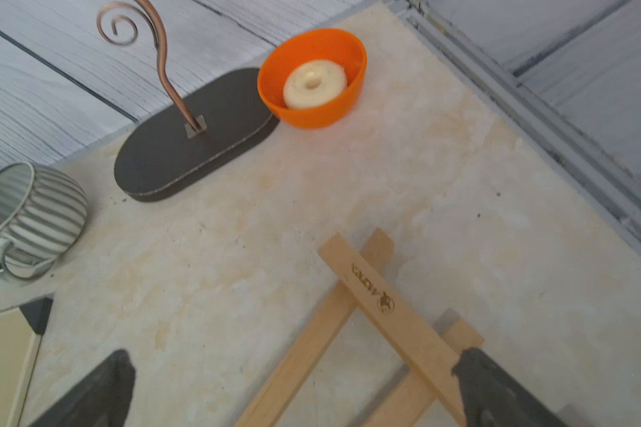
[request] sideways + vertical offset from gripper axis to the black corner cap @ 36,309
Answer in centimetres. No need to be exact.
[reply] left 26 cm / down 17 cm
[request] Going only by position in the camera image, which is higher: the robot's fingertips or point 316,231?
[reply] point 316,231
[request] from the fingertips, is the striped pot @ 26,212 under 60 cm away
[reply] yes
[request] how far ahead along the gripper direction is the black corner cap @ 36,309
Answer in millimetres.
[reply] 166 mm
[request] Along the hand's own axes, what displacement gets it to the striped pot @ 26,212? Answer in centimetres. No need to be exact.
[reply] left 26 cm / down 8 cm / forward 19 cm
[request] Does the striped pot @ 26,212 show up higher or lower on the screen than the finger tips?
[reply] higher
